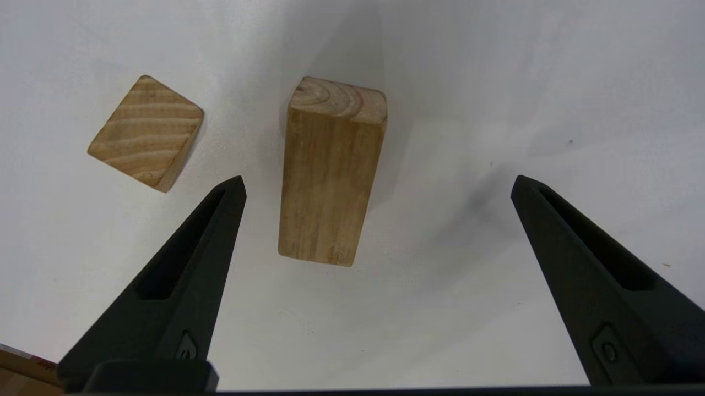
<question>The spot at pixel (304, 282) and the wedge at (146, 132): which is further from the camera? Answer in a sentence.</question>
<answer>Of the spot at pixel (304, 282) and the wedge at (146, 132), the one with the larger depth is the spot at pixel (304, 282).</answer>
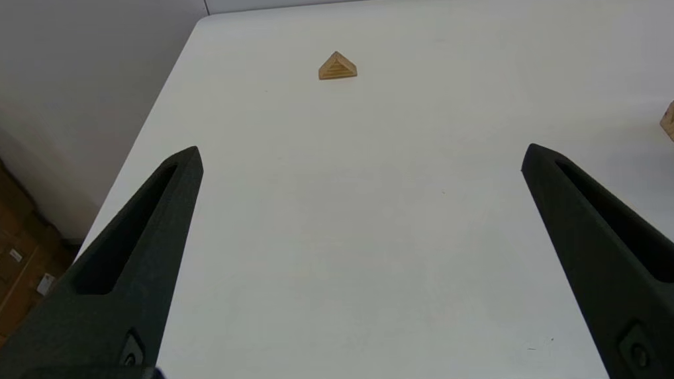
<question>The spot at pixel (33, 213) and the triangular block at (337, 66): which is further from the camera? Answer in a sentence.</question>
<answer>Of the spot at pixel (33, 213) and the triangular block at (337, 66), the one with the larger depth is the spot at pixel (33, 213).</answer>
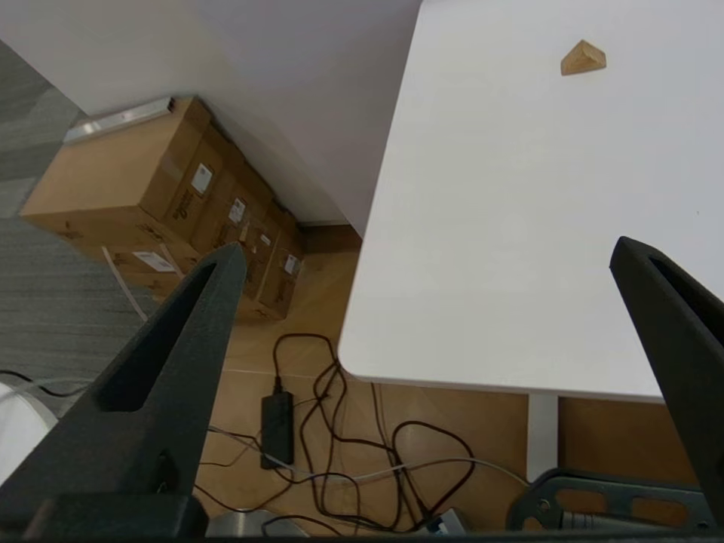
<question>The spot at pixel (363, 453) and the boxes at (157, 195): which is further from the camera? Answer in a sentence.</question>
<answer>Of the spot at pixel (363, 453) and the boxes at (157, 195), the one with the larger depth is the spot at pixel (363, 453).</answer>
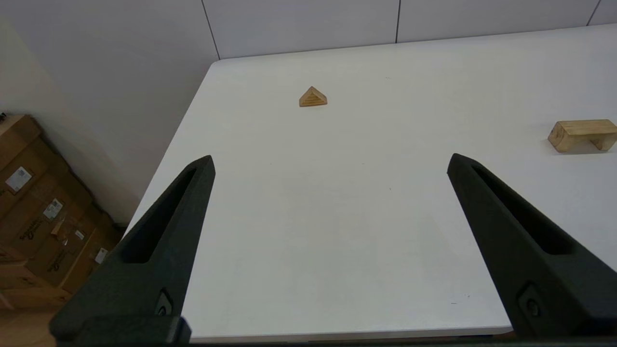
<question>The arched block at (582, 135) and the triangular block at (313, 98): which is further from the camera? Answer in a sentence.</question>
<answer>Of the arched block at (582, 135) and the triangular block at (313, 98), the one with the larger depth is the triangular block.</answer>
